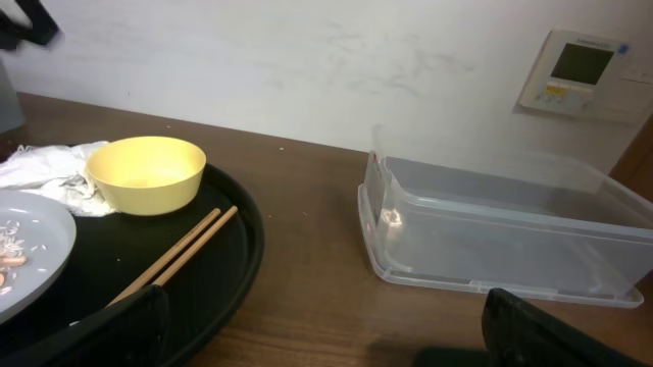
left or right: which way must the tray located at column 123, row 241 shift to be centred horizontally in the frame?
Right.
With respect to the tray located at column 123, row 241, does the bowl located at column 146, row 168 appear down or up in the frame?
Up.
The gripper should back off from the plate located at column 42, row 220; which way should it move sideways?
Right.
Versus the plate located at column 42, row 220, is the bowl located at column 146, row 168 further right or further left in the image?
Right.
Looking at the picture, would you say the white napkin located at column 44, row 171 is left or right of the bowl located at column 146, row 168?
Left.
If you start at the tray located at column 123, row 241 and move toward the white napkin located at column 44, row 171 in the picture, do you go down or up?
Up.
